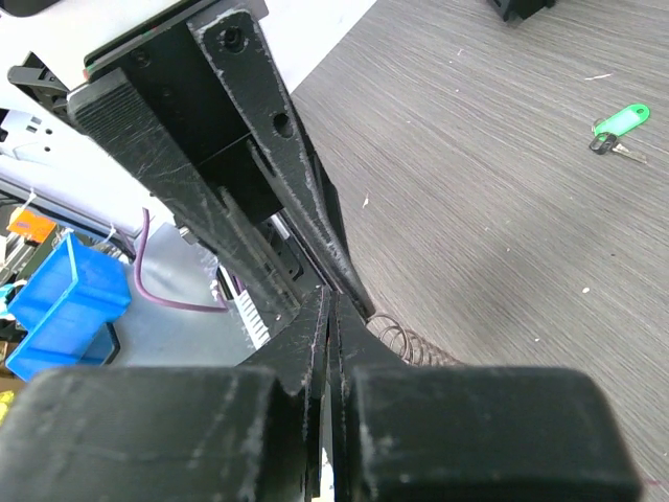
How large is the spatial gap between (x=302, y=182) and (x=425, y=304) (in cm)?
31.9

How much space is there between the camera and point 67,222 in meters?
0.756

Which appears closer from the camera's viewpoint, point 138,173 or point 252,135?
point 138,173

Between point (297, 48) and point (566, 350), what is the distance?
665mm

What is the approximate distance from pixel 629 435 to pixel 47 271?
90.8 centimetres

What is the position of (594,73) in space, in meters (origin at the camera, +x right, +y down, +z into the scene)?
(0.279, -0.191, 0.438)

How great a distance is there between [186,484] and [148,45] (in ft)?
0.465

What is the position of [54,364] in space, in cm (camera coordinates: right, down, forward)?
(-51.9, 21.0, 74.7)

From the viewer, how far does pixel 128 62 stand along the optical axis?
0.132 m

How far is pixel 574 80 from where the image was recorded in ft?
1.470

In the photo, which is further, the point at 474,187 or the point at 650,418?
the point at 474,187

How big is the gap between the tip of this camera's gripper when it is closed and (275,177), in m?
0.051

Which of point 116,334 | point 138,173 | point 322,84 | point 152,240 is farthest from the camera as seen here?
point 152,240

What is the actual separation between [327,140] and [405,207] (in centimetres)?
19.9

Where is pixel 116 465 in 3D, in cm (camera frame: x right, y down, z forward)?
(-1.6, 1.6, 3.0)

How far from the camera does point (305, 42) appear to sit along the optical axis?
75.0 centimetres

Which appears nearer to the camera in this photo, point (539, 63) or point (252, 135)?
point (252, 135)

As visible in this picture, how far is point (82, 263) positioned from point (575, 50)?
2.670 ft

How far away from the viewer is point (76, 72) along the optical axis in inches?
5.34

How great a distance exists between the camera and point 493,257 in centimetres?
42.2

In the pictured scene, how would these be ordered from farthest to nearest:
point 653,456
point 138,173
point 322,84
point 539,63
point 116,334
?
point 116,334
point 322,84
point 539,63
point 653,456
point 138,173

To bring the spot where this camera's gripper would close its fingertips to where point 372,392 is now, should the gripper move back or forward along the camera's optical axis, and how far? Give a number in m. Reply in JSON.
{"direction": "back", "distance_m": 0.115}

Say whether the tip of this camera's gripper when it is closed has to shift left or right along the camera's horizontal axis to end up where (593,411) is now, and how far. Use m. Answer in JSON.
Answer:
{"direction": "right", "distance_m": 0.023}

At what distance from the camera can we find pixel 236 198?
0.181m

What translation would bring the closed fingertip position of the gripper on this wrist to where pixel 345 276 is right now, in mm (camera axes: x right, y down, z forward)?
(6, -8, 11)

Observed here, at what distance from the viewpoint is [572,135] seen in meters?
0.425

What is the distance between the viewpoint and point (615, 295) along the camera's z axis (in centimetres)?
35.0
